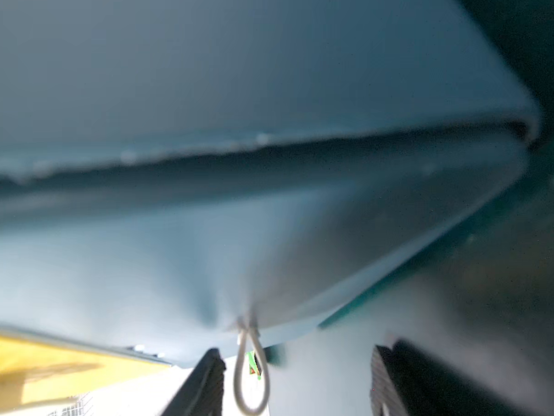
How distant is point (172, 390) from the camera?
2.266ft

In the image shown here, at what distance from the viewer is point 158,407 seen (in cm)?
67.8

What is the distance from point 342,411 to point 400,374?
0.086 m

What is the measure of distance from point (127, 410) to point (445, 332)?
776mm

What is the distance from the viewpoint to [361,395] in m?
0.125

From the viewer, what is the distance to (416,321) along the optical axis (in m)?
0.081

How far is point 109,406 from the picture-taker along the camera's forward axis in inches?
26.05

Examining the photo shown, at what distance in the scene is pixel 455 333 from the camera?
67 mm

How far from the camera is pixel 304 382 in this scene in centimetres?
22.3

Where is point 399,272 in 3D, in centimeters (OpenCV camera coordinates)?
(3.4, 1.6, 8.5)

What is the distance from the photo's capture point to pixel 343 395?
0.476 feet

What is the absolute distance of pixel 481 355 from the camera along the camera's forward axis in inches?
2.41

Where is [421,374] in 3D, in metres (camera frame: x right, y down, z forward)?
(0.038, 0.041, 0.083)

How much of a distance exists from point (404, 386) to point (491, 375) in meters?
0.023

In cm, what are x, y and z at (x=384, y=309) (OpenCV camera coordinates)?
(3.4, 2.9, 9.6)
